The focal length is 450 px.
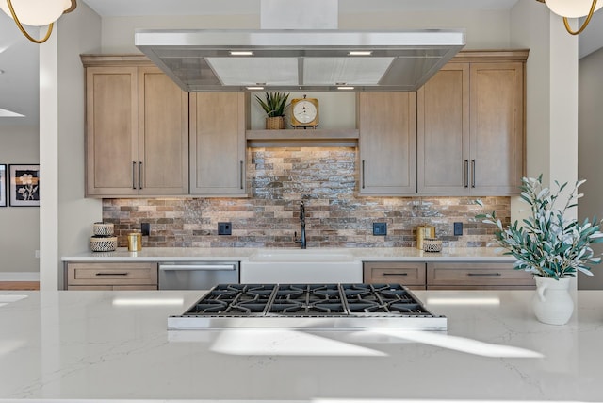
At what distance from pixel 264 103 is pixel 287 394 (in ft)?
9.58

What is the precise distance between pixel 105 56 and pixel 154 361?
2.86 metres

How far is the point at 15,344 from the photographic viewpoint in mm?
1272

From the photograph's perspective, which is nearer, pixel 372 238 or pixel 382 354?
pixel 382 354

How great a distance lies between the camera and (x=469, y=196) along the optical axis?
3561mm

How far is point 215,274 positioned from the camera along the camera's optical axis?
314 centimetres

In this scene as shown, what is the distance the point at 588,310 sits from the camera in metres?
1.64

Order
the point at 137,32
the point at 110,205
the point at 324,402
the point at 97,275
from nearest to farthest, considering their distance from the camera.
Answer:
the point at 324,402
the point at 137,32
the point at 97,275
the point at 110,205

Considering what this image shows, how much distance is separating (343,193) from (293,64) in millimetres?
1995

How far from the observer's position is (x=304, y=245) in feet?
11.7

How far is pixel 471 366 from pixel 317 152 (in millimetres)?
2706

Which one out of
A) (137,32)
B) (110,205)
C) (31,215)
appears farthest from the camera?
(31,215)

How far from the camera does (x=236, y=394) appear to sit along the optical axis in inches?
37.9

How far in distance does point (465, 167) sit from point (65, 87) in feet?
9.63

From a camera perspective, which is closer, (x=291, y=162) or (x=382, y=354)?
(x=382, y=354)

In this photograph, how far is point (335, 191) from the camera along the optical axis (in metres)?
3.68

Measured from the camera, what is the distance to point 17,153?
7.27 m

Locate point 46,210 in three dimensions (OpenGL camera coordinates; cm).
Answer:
(-174, -6, -305)

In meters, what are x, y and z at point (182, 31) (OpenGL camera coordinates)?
(-0.41, 0.59, -1.55)

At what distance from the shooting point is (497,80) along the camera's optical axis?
10.9 ft

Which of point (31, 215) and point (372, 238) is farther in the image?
point (31, 215)

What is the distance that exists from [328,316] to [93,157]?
2.67 meters

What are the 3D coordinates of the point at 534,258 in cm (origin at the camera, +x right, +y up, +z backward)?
(74, -18, -142)
